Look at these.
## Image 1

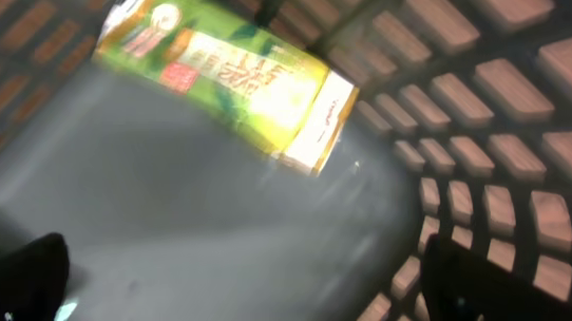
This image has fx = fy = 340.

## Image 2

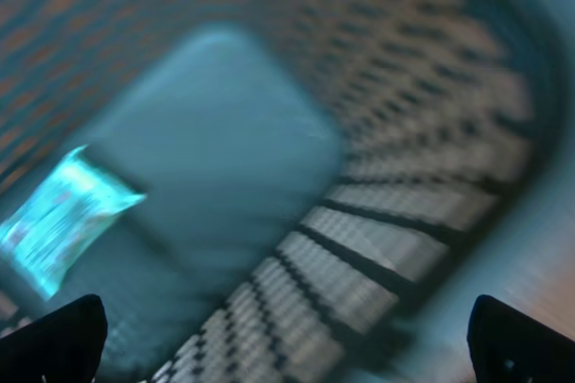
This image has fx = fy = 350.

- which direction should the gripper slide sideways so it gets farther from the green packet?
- right
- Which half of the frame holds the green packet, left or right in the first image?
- left
